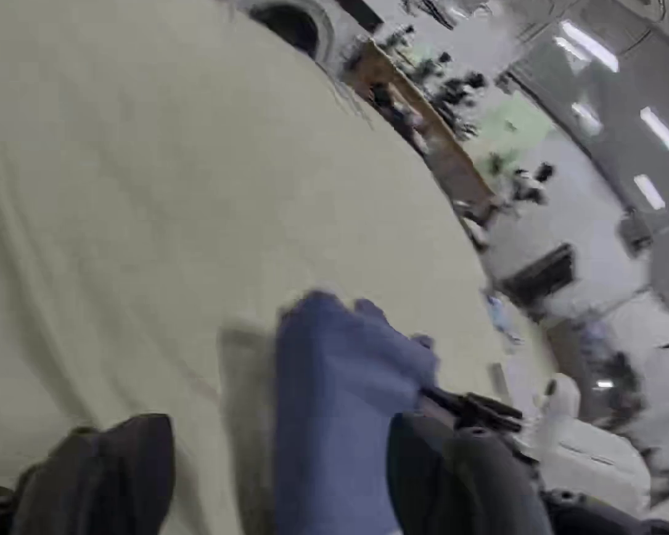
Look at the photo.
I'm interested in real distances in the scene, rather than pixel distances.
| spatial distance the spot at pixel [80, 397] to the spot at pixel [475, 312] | 73 centimeters |
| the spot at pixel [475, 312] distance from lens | 72 centimeters |
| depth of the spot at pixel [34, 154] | 14 centimeters |
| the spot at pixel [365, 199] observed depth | 51 centimeters |
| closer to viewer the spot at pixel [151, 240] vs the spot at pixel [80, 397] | The spot at pixel [80, 397] |
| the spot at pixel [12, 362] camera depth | 10 centimeters |
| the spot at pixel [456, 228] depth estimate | 107 centimeters |
